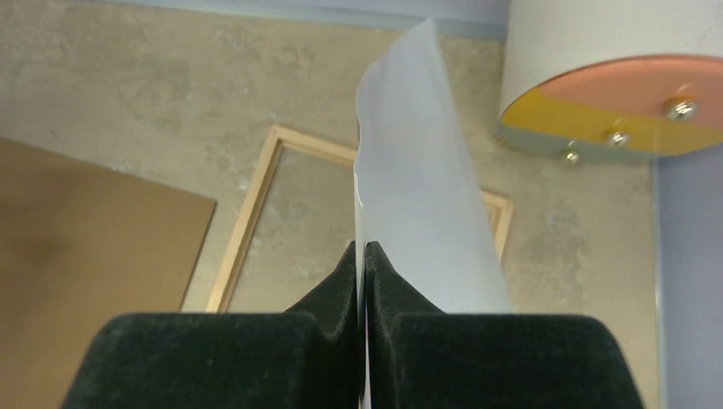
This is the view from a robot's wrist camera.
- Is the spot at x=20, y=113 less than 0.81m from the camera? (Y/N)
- Y
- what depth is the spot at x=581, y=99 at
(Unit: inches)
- Roughly 13.4in.
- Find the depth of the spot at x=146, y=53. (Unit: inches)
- Somewhere near 19.5in.
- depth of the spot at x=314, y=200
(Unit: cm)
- The spot at x=314, y=200 sits about 48.8cm away.
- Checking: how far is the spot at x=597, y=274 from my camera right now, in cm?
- It's about 50.9cm away.
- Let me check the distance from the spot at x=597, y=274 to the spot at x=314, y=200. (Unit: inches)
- My estimate is 15.8in.
